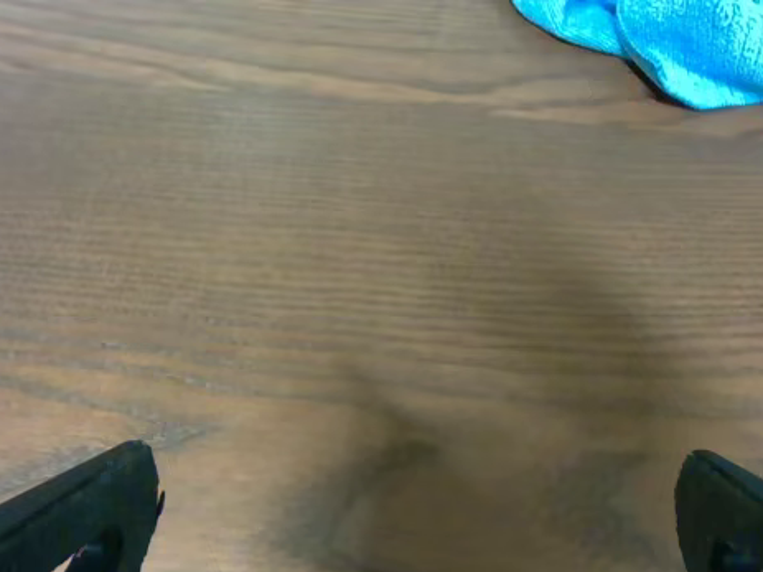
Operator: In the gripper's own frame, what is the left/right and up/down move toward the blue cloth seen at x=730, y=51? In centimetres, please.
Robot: Shift 17.1 cm to the right and 7.2 cm up.
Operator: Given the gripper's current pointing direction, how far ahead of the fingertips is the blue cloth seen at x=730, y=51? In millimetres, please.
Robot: Approximately 246 mm.
